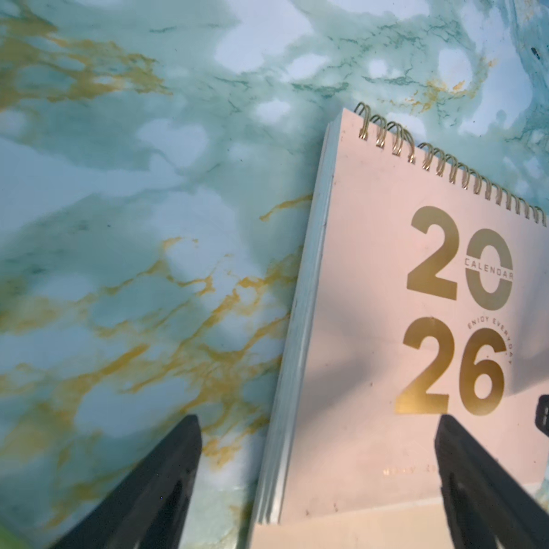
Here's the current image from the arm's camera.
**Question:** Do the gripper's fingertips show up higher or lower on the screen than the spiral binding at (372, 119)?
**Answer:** lower

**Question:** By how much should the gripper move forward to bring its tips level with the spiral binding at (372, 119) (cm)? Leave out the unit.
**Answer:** 9

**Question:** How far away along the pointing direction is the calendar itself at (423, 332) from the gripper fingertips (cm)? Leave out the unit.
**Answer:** 4

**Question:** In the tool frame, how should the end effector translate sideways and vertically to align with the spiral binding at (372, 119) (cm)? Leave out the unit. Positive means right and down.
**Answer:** [3, -8]

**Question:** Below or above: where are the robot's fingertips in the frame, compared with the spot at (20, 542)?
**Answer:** above

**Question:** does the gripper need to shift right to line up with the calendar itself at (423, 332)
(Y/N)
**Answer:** Y

